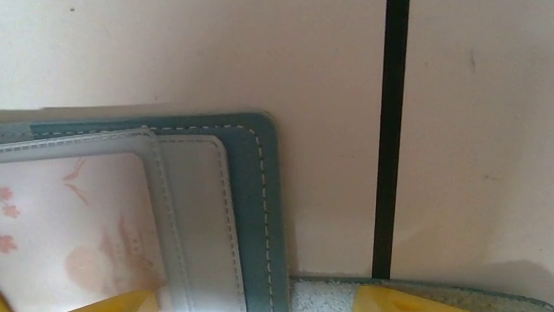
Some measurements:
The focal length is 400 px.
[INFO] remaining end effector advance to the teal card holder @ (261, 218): 0.6 cm
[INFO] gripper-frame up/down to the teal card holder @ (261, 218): up by 2.2 cm
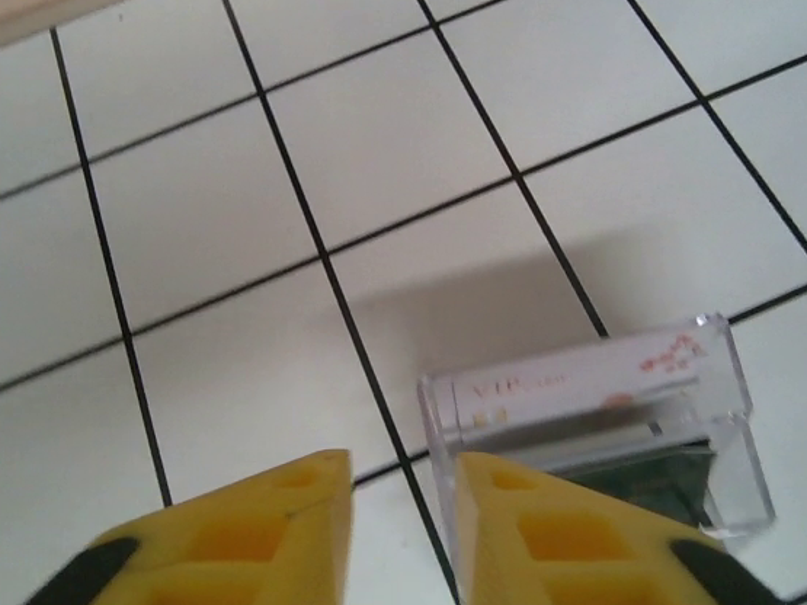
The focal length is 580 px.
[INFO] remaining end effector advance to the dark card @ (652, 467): 7.1 cm
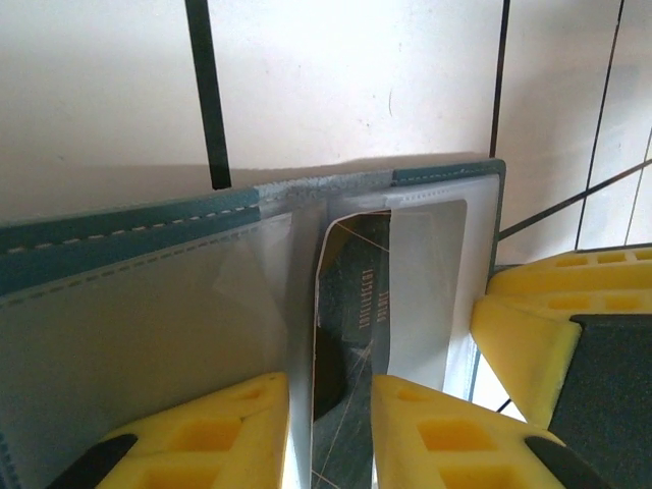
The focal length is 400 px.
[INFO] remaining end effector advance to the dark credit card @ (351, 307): 0.7 cm
